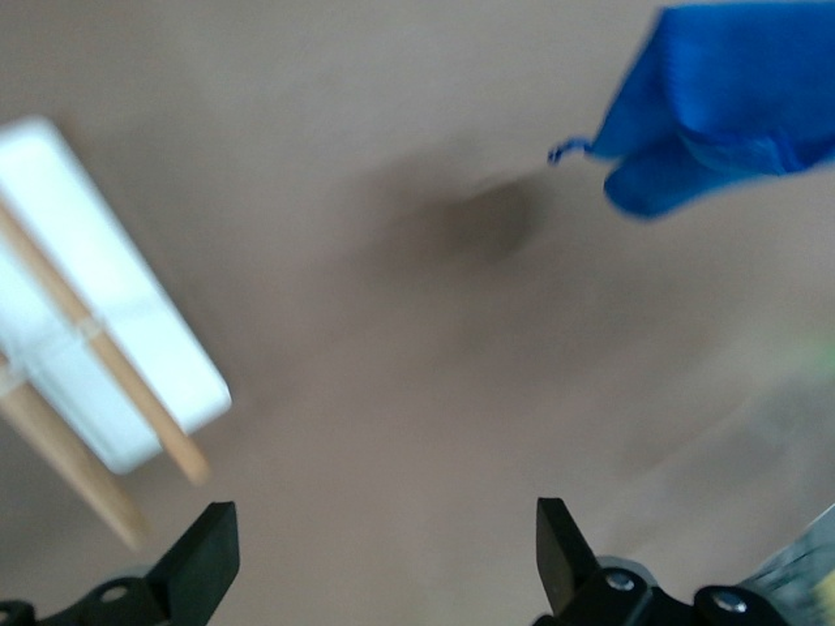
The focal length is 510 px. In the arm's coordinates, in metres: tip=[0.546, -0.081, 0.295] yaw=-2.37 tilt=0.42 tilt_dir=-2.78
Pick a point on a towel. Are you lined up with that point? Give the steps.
Towel: at (723, 103)
Where the gripper would land: (274, 313)
Error right in the image: about 0.229 m
Error up in the image: about 0.144 m
Image right, in the arm's axes = (cos(yaw), sin(yaw)) = (cos(-2.37), sin(-2.37)) = (-0.717, -0.697)
Image up, in the arm's axes = (-sin(yaw), cos(yaw)) = (0.697, -0.717)
Move = error right * image right + error up * image up = 0.229 * (-0.717, -0.697) + 0.144 * (0.697, -0.717) = (-0.064, -0.263) m
New position = tip + move = (0.546, -0.081) + (-0.064, -0.263) = (0.482, -0.344) m
Length of the move = sqrt((-0.064)^2 + (-0.263)^2) = 0.271 m
Lined up (within 0.02 m)? 0.271 >= 0.02, so no
